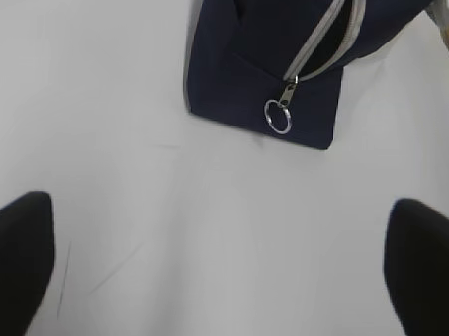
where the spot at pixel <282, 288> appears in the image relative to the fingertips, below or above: below
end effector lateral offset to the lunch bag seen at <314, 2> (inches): 2.5 right
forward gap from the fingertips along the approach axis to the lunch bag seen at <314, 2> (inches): 9.1
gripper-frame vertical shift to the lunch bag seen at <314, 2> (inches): 1.0 up
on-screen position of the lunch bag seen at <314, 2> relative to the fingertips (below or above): above
